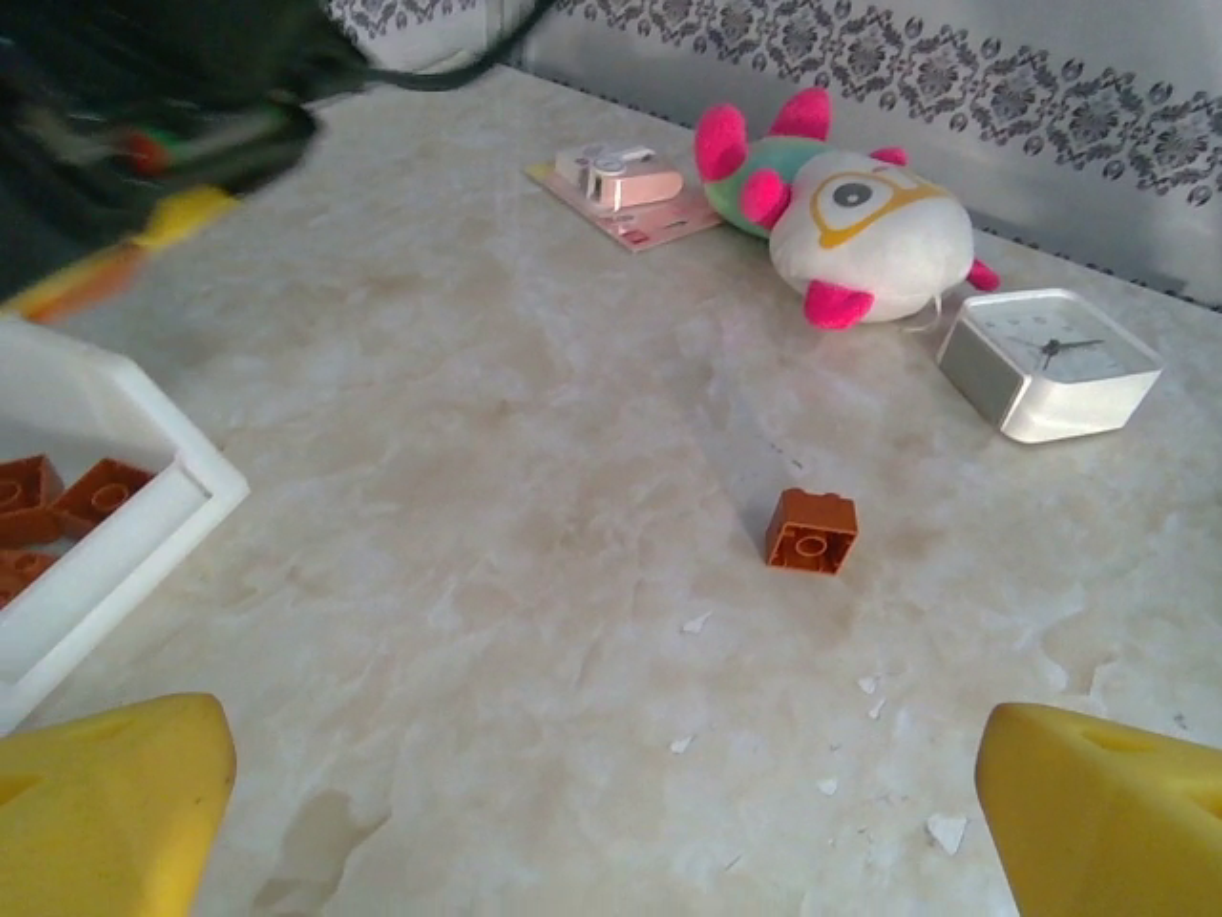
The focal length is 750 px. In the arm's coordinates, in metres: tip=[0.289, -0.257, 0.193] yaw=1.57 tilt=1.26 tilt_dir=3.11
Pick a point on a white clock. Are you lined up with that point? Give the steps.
White clock: at (1047, 358)
Spot straight below the gripper: below the picture
Error right in the picture ≈ 0.255 m
Error up in the picture ≈ 0.289 m
Picture right, in the arm's axes = (cos(yaw), sin(yaw)) = (cos(1.57), sin(1.57)) = (0.001, 1.000)
Picture up, in the arm's axes = (-sin(yaw), cos(yaw)) = (-1.000, 0.001)
Move = error right × picture right + error up × picture up = 0.255 × (0.001, 1.000) + 0.289 × (-1.000, 0.001) = (-0.289, 0.255) m
Target = tip + move = (0.289, -0.257) + (-0.289, 0.255) = (0.000, -0.002) m
Distance to move = √((-0.289)² + 0.255²) = 0.385 m
Lined up (within 0.02 m)? 0.385 ≥ 0.02, so no
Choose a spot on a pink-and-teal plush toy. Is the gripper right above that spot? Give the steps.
Pink-and-teal plush toy: at (842, 199)
Spot straight below the gripper: below the picture
Error right in the picture ≈ 0.148 m
Error up in the picture ≈ 0.374 m
Picture right, in the arm's axes = (cos(yaw), sin(yaw)) = (cos(1.57), sin(1.57)) = (0.001, 1.000)
Picture up, in the arm's axes = (-sin(yaw), cos(yaw)) = (-1.000, 0.001)
Move = error right × picture right + error up × picture up = 0.148 × (0.001, 1.000) + 0.374 × (-1.000, 0.001) = (-0.374, 0.148) m
Target = tip + move = (0.289, -0.257) + (-0.374, 0.148) = (-0.085, -0.109) m
Distance to move = √((-0.374)² + 0.148²) = 0.402 m
Lined up (within 0.02 m)? 0.402 ≥ 0.02, so no
